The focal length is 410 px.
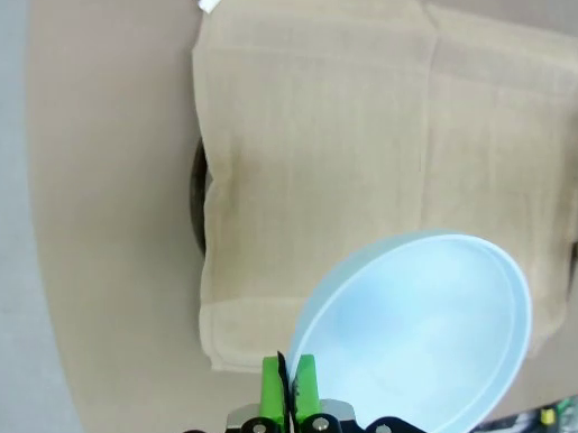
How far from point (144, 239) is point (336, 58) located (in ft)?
0.74

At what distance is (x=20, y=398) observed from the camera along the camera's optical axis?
1.29 m

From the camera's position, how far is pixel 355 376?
16.4 centimetres

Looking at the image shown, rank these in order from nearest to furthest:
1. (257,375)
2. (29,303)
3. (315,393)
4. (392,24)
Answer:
(315,393) < (392,24) < (257,375) < (29,303)

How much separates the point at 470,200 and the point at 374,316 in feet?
0.83

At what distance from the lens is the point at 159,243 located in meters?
0.35

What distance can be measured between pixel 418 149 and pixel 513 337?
8.66 inches

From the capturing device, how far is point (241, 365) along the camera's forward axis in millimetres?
380

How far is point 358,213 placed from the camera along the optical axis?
1.153 feet

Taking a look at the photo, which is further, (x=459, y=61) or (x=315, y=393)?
(x=459, y=61)

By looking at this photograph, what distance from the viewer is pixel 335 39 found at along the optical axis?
310mm

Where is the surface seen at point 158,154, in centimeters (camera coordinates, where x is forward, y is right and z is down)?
(32.9, -10.9, -5.3)

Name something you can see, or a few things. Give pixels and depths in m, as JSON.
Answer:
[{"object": "pale blue bowl", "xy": [423, 332], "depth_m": 0.162}, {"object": "dark tray", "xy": [196, 196], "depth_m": 0.305}, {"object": "beige mat", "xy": [390, 147], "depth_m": 0.342}]

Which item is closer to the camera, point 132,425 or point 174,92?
point 174,92

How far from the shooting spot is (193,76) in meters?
0.30

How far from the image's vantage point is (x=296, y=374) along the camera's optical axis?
0.408 ft

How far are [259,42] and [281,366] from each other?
256 millimetres

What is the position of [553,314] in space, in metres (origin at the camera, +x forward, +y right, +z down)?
(0.391, 0.306, 0.109)
